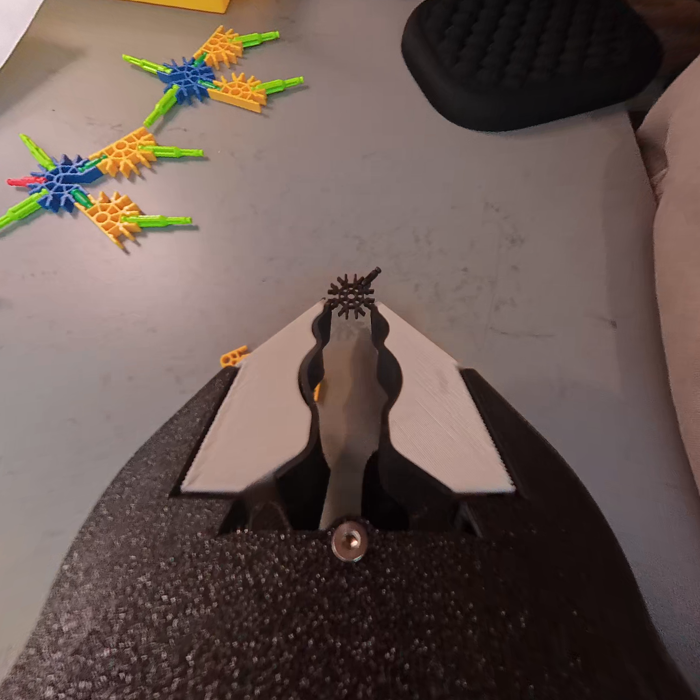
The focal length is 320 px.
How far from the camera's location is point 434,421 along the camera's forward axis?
7.9cm

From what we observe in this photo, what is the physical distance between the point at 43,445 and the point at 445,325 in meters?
0.204

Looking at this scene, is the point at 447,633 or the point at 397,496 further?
the point at 397,496

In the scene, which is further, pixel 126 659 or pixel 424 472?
pixel 424 472

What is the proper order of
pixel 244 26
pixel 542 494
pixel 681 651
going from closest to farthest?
pixel 542 494 → pixel 681 651 → pixel 244 26

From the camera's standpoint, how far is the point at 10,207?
0.185m

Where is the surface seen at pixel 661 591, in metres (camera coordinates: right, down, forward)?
(0.138, 0.107, 0.141)

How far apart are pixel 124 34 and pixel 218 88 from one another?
0.097m

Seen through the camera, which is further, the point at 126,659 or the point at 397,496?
the point at 397,496

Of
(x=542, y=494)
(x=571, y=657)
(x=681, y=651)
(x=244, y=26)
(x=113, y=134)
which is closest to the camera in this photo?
(x=571, y=657)

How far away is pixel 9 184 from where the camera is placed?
18.7 centimetres

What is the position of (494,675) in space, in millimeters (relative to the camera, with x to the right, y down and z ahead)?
(18, 40, 40)

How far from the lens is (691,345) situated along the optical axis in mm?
149

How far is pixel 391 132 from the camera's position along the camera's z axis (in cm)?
21.2

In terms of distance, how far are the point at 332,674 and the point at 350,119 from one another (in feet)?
0.867

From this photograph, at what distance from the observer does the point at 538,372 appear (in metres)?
0.168

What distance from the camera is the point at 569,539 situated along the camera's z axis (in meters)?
0.057

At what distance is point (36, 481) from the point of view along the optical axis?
0.146m

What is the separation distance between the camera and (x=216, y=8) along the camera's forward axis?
0.765 feet

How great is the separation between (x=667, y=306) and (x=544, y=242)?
0.230 feet

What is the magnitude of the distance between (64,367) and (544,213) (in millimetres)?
284

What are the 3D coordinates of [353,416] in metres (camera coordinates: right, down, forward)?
(0.002, 0.033, 0.159)

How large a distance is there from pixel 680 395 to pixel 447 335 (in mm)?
112
